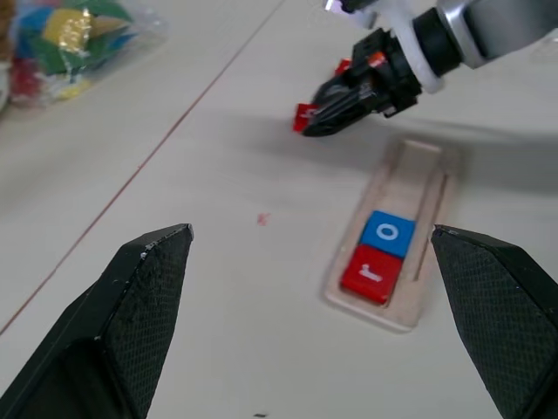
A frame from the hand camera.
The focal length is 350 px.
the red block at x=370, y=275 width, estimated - 3.0 cm
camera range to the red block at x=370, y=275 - 21.3 cm
